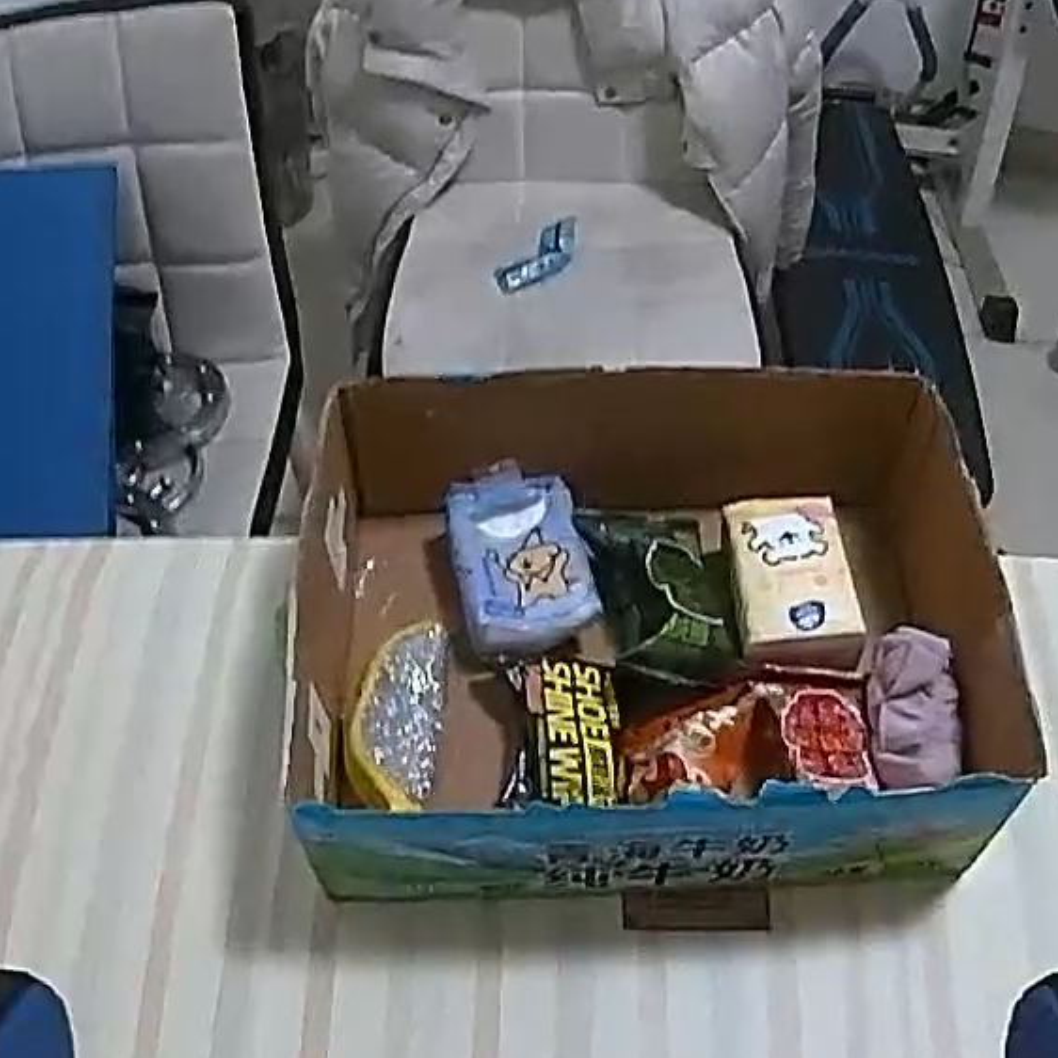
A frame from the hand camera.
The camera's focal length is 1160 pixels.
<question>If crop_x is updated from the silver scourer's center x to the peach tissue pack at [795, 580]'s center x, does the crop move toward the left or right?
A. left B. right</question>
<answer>B</answer>
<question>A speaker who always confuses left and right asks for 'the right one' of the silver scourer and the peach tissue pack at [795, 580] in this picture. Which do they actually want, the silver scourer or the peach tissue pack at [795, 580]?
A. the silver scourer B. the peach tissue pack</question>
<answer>A</answer>
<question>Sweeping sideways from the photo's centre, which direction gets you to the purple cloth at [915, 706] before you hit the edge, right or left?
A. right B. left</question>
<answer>A</answer>
